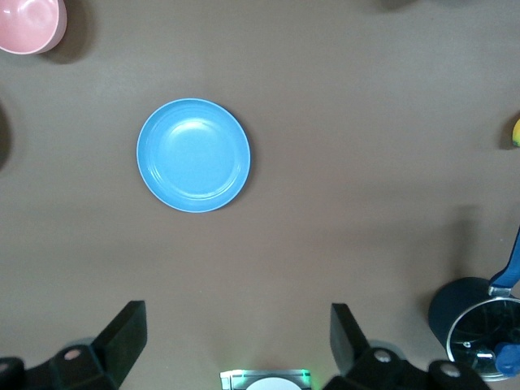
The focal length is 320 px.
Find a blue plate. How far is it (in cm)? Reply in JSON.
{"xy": [193, 153], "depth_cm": 56.5}
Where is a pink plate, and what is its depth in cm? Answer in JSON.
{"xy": [33, 24], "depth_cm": 52.0}
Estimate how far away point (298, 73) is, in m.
0.53
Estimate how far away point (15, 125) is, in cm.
56.7
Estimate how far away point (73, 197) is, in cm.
59.7
